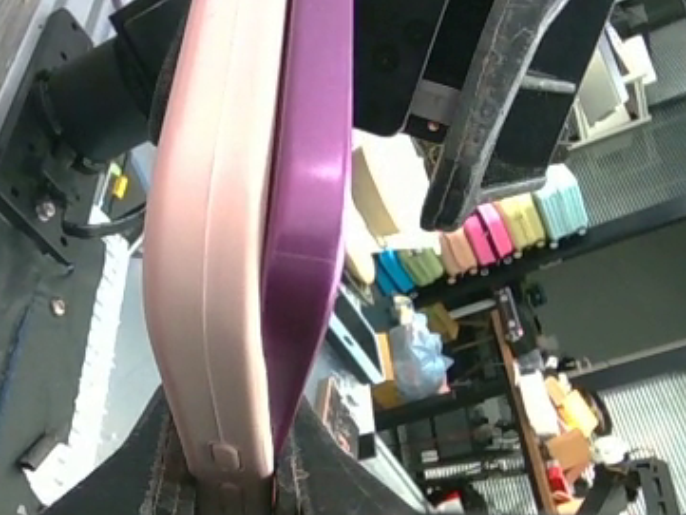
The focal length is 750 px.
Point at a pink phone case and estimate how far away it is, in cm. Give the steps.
Location: (204, 227)
Endpoints: (143, 271), (259, 275)
Size in the image = √((259 - 143)² + (275 - 271)²) = 116 px
True size ≈ 1.1 cm
Depth = focal length × true size / size in the image = 750 × 1.1 / 116 = 7.1 cm
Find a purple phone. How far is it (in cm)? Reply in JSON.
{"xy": [310, 160], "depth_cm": 7.6}
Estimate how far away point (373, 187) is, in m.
0.858
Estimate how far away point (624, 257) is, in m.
4.388
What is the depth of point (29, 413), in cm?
35.7
